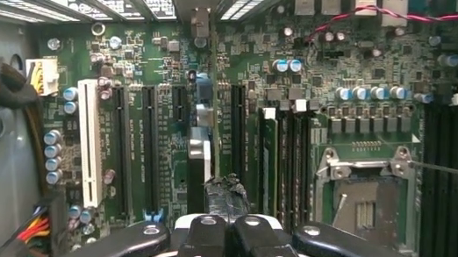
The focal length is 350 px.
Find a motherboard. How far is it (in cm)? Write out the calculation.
Position in the image: (296, 110)
Endpoints: (44, 118), (423, 127)
Span in pixels = sqrt((423 - 44)^2 + (127 - 118)^2) = 379 px
True span ≈ 27.4 cm
Depth = focal length * true span / span in pixels = 350 * 27.4 / 379 = 25.3 cm
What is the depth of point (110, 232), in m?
0.248
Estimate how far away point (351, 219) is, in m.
0.255
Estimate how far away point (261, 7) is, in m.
0.176
